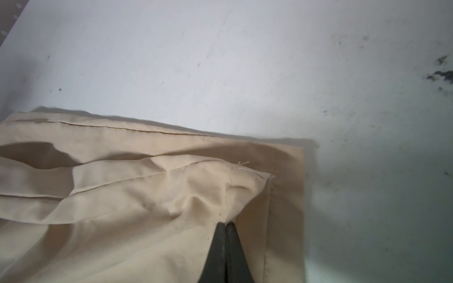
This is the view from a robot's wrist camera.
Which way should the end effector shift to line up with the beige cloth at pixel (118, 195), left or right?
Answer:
Left.
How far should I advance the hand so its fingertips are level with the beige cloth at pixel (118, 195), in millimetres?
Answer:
48 millimetres.
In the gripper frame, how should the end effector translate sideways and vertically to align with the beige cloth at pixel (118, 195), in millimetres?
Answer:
97 millimetres left, 21 millimetres down.
